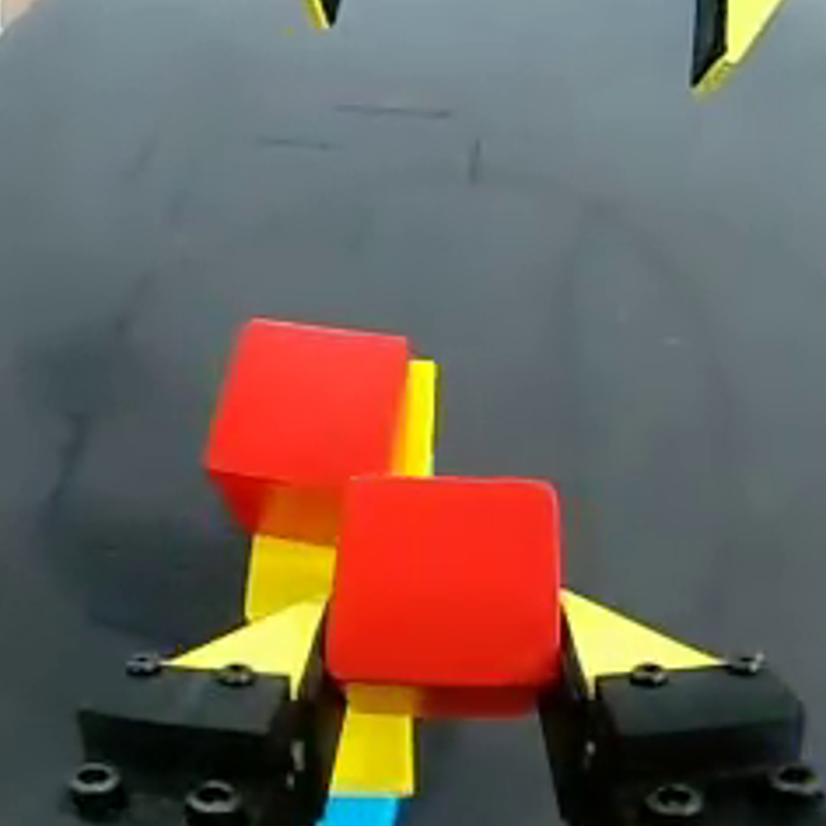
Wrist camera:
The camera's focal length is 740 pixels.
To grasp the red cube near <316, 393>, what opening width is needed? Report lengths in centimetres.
About 3.0 cm.
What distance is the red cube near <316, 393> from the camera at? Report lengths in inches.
That's 4.8 in.
